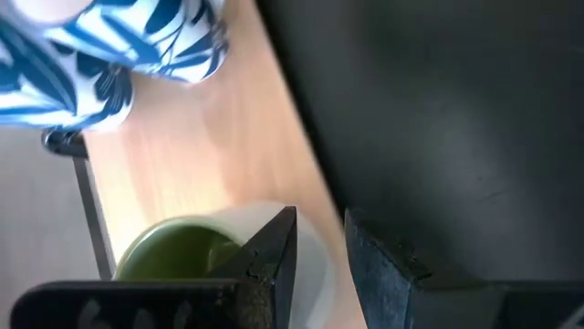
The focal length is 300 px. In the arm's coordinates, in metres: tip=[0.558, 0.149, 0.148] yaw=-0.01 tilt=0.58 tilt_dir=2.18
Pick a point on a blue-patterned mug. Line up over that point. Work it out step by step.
Blue-patterned mug: pixel (110, 55)
Going straight down, the gripper lands at: (368, 210)
Offset right in the image ≈ -0.123 m
Offset up in the image ≈ 0.088 m
Image right, in the arm's axes = (cos(yaw), sin(yaw)) = (cos(-0.01), sin(-0.01)) = (1.000, -0.010)
Image up, in the arm's axes = (-sin(yaw), cos(yaw)) = (0.010, 1.000)
Move = offset right * image right + offset up * image up = -0.123 * (1.000, -0.010) + 0.088 * (0.010, 1.000) = (-0.122, 0.089) m
New position = tip + move = (0.558, 0.149) + (-0.122, 0.089) = (0.436, 0.238) m
Distance to move = sqrt((-0.122)^2 + 0.089^2) = 0.151 m
Lined up before the move (within 0.02 m)? 0.151 >= 0.02, so no
